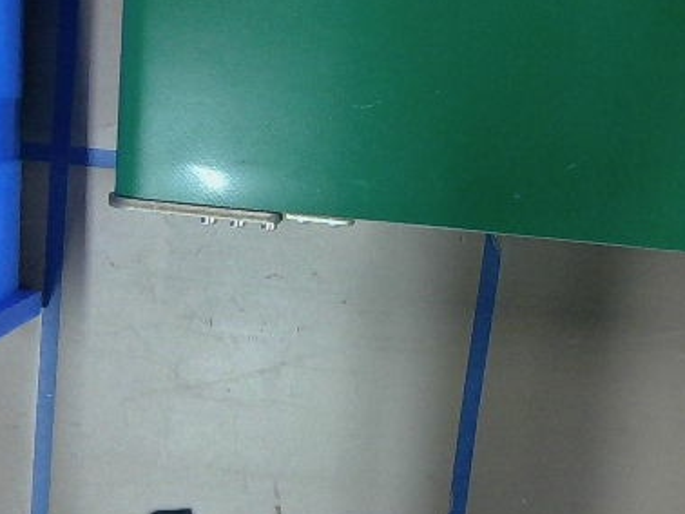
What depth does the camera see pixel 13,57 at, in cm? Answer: about 43.9 centimeters
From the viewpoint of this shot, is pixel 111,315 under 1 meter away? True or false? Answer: true
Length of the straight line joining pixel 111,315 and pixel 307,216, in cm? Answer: about 15.2 centimeters
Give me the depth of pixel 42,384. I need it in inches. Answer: about 19.3 inches
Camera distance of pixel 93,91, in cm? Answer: about 45.6 centimeters
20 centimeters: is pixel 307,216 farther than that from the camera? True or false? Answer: true
